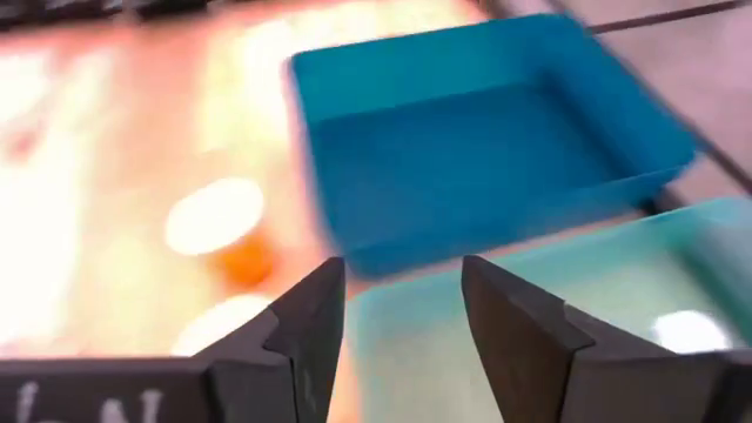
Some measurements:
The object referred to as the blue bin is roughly 24.5 cm long.
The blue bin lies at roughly 30.9 cm from the camera.
